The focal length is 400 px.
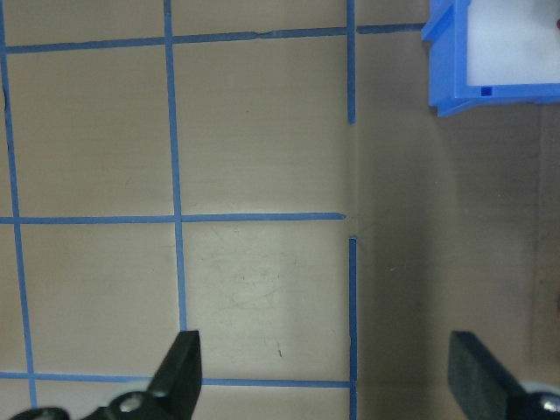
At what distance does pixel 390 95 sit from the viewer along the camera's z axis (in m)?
0.52

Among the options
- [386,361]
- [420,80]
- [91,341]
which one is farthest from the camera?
[91,341]

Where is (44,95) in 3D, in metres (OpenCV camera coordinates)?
(-0.335, -0.161, 0.566)

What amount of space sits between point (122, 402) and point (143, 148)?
1.647 ft

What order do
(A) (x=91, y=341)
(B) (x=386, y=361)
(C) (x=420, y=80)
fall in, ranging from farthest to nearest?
(A) (x=91, y=341), (B) (x=386, y=361), (C) (x=420, y=80)

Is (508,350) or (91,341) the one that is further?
(91,341)

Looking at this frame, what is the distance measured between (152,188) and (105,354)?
25.9 cm

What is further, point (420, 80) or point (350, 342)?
point (350, 342)

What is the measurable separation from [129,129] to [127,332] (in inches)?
11.54

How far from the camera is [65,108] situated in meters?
0.56

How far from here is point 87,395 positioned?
0.61 metres

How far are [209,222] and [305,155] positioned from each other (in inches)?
6.37

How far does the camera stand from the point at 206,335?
0.58m

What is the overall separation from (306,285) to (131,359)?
282 mm

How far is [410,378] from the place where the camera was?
1.825 feet

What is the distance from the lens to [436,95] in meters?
0.48

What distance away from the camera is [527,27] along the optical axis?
0.47 m

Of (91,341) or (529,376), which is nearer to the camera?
(529,376)

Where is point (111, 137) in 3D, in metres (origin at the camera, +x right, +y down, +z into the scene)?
(-0.239, -0.101, 0.562)

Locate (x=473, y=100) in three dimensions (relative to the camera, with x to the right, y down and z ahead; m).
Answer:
(0.185, -0.107, 0.394)

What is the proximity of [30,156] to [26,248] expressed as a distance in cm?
13.4

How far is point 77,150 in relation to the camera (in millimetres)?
569

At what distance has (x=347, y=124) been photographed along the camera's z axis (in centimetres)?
53.0
